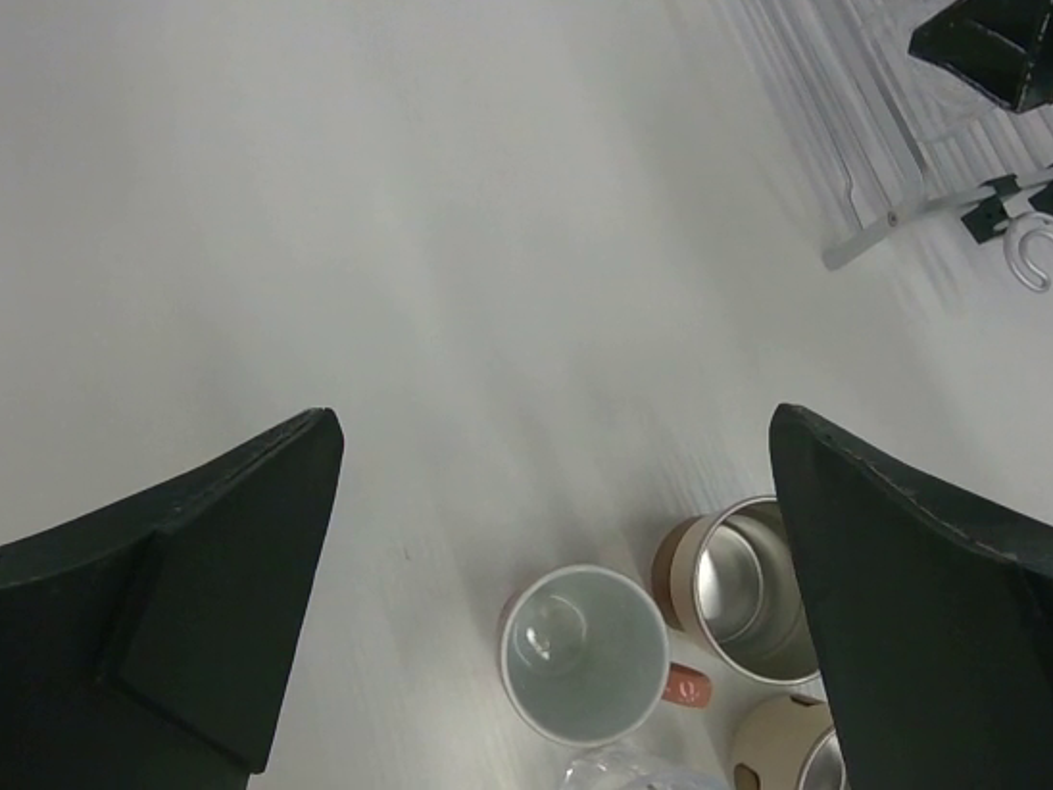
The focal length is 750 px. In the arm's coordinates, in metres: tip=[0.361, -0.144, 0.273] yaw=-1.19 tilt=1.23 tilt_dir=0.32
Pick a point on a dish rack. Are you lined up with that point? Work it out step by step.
Dish rack: pixel (907, 145)
Spot straight below the gripper: (475, 534)
Error right in the image ≈ 0.278 m
Error up in the image ≈ 0.254 m
Image right, in the arm's axes = (cos(yaw), sin(yaw)) = (cos(-1.19), sin(-1.19)) = (0.372, -0.928)
Image up, in the arm's axes = (-sin(yaw), cos(yaw)) = (0.928, 0.372)
Move = error right × image right + error up × image up = 0.278 × (0.372, -0.928) + 0.254 × (0.928, 0.372) = (0.339, -0.163) m
New position = tip + move = (0.361, -0.144) + (0.339, -0.163) = (0.700, -0.307) m
Distance to move = √(0.339² + (-0.163)²) = 0.376 m
Lined up (within 0.02 m)? 0.376 ≥ 0.02, so no
